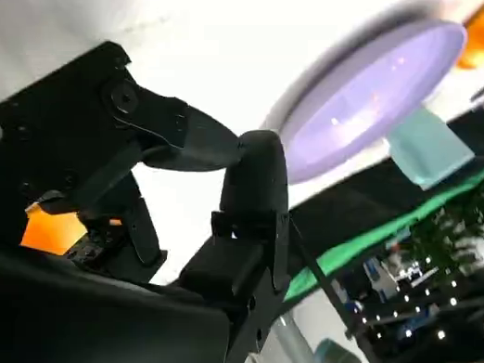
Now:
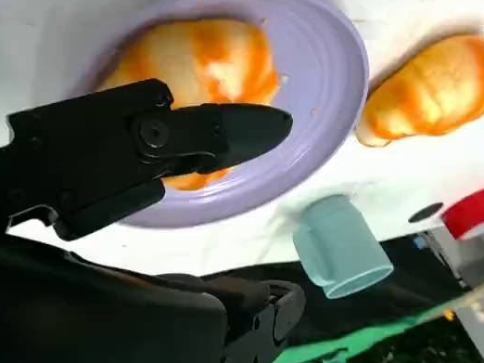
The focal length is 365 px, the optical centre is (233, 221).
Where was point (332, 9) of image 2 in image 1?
[451, 24]
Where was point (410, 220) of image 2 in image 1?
[473, 98]
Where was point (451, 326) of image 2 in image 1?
out of view
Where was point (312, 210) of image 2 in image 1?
[400, 125]
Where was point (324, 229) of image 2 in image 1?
[414, 139]
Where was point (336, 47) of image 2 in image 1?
[444, 33]
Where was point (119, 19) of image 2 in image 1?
[314, 72]
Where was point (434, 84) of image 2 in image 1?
out of view
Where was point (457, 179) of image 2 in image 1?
out of view
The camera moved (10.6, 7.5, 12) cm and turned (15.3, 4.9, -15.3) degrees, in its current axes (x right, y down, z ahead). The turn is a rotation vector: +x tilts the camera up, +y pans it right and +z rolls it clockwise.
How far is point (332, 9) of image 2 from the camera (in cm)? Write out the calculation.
Match in image 1: (451, 24)
Lens distortion: small
With the camera's turn undone = (451, 24) rotated by (-15.3, -4.9, 15.3) degrees = (422, 192)
Disparity in y = 192 - 9 = 183 px
Pixels from centre = 192 - 221 = -29 px
Depth = (focal length * move down - pixels from centre * move ahead) / disparity = (365 * 7.5 - (-29) * 12) / 183 = (2737.5 - (-348)) / 183 = 3085.5 / 183 = 16.9 cm
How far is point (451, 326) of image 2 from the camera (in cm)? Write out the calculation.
Match in image 1: out of view, so can't triangulate
Estimated depth ~ 397.2 cm
